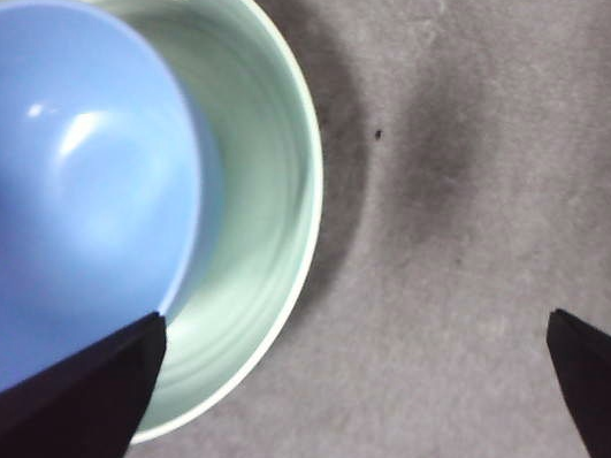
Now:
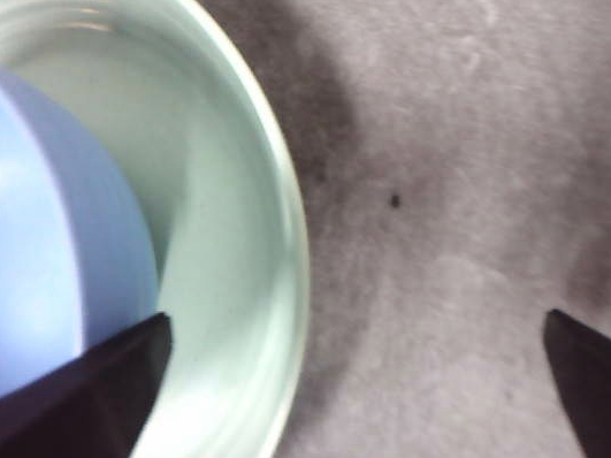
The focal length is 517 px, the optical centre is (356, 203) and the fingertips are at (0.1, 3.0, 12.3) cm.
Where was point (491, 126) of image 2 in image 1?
[444, 79]
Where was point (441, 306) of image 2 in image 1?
[411, 205]
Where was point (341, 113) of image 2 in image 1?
[339, 74]
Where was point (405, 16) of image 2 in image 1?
[384, 8]
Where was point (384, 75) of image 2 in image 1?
[370, 47]
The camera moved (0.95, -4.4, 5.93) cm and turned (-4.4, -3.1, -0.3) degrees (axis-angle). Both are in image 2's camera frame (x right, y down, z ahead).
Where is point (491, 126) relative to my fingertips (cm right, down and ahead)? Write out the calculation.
In image 1: (444, 79)
Lens distortion: small
Without the rotation = (444, 79) rotated by (4.4, 3.1, 0.3) degrees = (476, 35)
Disparity in y = 35 − 126 = -91 px
Pixels from centre = 35 − 203 = -168 px
Depth = (focal length × move down − pixels from centre × move ahead) ÷ disparity = (517 × (-4.4) − (-168) × 5.93) ÷ (-91) = (-2274.8 − (-996.24)) ÷ (-91) = -1278.56 ÷ (-91) = 14.1 cm
Right of the camera = (x − centre x) × depth ÷ focal length = (491 − 356) × 14.1 ÷ 517 = 3.7 cm
Down from the camera = (y − centre y) × depth ÷ focal length = (126 − 203) × 14.1 ÷ 517 = -2.1 cm
From the fingertips = (right, down, depth) − fingertips = (3.7, -2.1, 14.1) − (0.1, 3.0, 12.3) = (3.6, -5.1, 1.8) cm
Between the fingers? no
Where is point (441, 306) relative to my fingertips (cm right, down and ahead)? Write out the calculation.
In image 1: (411, 205)
Lens distortion: small
Without the rotation = (411, 205) rotated by (4.4, 3.1, 0.3) degrees = (440, 165)
Disparity in y = 165 − 306 = -141 px
Pixels from centre = 165 − 203 = -38 px
Depth = (focal length × move down − pixels from centre × move ahead) ÷ disparity = (517 × (-4.4) − (-38) × 5.93) ÷ (-141) = (-2274.8 − (-225.34)) ÷ (-141) = -2049.46 ÷ (-141) = 14.5 cm
Right of the camera = (x − centre x) × depth ÷ focal length = (441 − 356) × 14.5 ÷ 517 = 2.4 cm
Down from the camera = (y − centre y) × depth ÷ focal length = (306 − 203) × 14.5 ÷ 517 = 2.9 cm
From the fingertips = (right, down, depth) − fingertips = (2.4, 2.9, 14.5) − (0.1, 3.0, 12.3) = (2.3, -0.1, 2.2) cm
Between the fingers? no
